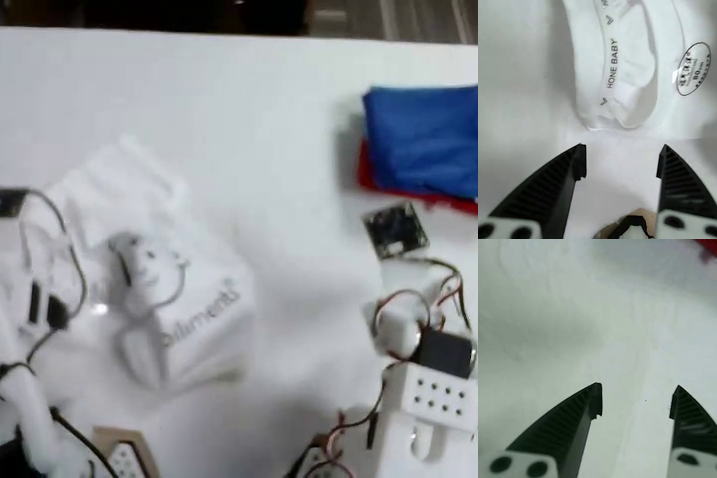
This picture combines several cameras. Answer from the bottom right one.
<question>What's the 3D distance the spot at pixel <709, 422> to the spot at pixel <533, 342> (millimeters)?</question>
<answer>I get 136 millimeters.</answer>
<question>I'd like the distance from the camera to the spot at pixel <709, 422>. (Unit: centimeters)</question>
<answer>About 9.4 centimeters from the camera.</answer>
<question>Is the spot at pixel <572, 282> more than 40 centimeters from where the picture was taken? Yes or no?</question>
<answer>No</answer>
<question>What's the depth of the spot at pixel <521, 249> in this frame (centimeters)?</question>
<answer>Estimated at 17.7 centimeters.</answer>
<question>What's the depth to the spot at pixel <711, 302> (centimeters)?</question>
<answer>Around 20.5 centimeters.</answer>
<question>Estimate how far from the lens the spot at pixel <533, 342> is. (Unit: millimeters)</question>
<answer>179 millimeters from the camera.</answer>
